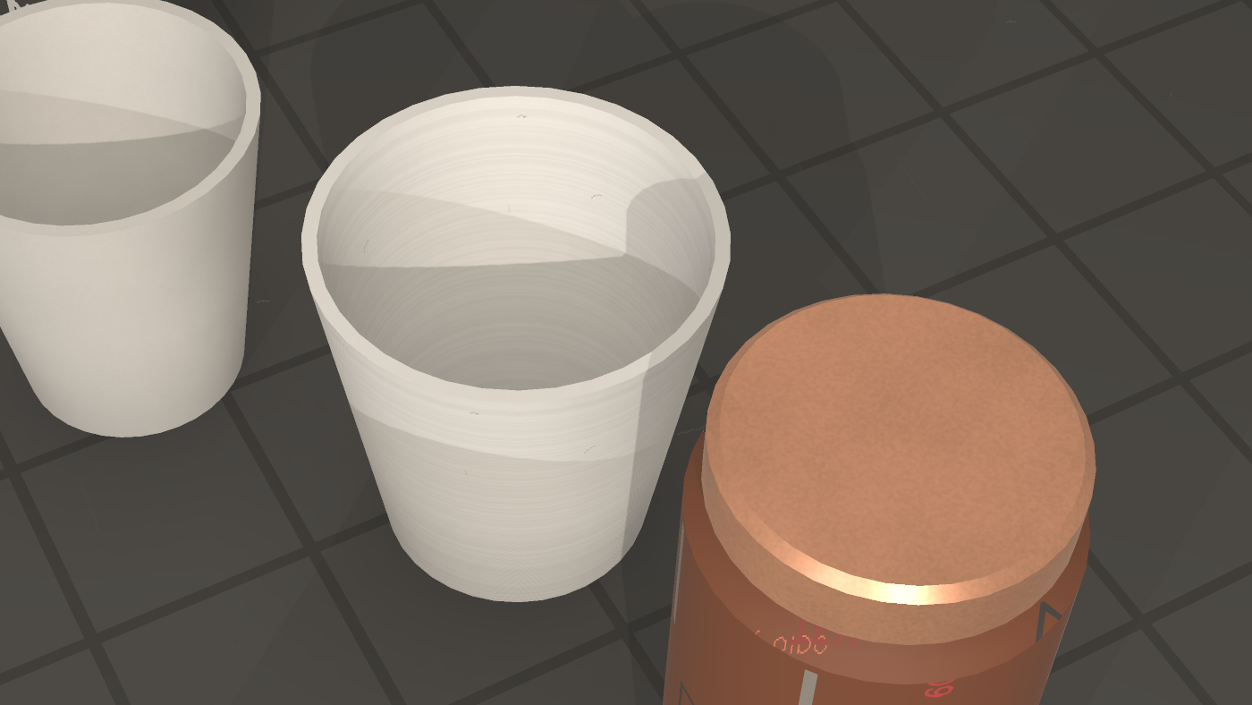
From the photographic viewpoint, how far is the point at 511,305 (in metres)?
0.502

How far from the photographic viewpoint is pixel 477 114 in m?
0.466

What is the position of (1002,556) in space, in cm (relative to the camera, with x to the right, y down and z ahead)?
(5.6, 3.0, 33.3)

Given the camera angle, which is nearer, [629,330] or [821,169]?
[629,330]

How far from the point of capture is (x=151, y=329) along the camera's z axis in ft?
1.565

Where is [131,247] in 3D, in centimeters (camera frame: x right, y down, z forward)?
(-10.0, -2.1, 45.0)

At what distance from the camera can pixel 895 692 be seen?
1.126 feet

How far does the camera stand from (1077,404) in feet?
1.159

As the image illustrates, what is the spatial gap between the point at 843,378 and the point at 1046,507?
0.125ft

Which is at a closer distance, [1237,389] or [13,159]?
[13,159]

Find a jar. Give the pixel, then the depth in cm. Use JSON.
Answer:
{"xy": [880, 514], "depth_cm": 33.7}

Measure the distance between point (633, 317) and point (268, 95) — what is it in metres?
0.147

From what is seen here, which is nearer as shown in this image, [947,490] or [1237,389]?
[947,490]

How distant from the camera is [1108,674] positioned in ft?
1.576

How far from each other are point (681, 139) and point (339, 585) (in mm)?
160

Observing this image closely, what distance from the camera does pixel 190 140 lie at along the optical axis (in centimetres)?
50.7

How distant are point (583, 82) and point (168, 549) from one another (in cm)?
17.6

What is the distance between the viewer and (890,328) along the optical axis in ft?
1.183
